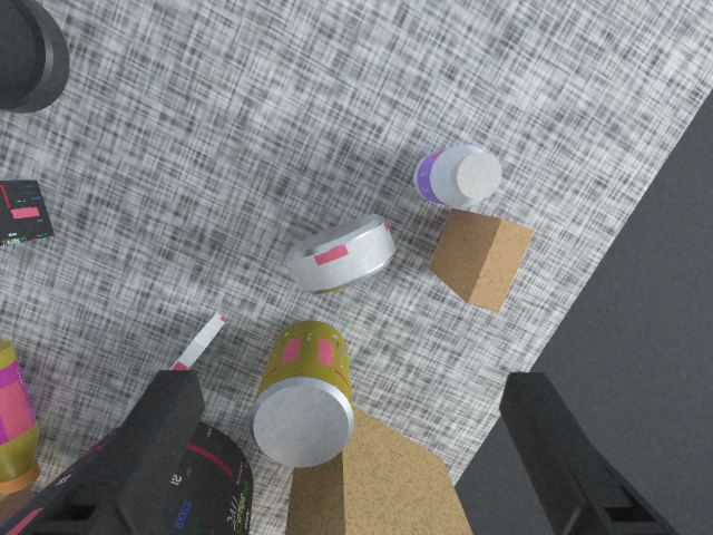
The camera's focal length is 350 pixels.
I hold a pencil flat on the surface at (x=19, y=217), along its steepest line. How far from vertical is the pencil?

0°

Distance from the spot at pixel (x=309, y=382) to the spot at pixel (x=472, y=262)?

142 mm

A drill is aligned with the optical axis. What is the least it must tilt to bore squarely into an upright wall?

76°

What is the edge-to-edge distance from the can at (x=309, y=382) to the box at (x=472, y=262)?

107 mm

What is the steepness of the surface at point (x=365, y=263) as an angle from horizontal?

21°

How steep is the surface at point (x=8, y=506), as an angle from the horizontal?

90°

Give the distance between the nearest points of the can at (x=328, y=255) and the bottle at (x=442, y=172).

41 mm

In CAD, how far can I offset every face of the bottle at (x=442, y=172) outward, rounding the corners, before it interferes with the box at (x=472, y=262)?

8 mm

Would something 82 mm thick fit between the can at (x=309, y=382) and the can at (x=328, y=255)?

no

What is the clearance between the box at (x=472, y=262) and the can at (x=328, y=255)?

48 mm

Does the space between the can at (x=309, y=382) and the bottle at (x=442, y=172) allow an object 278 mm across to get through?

no

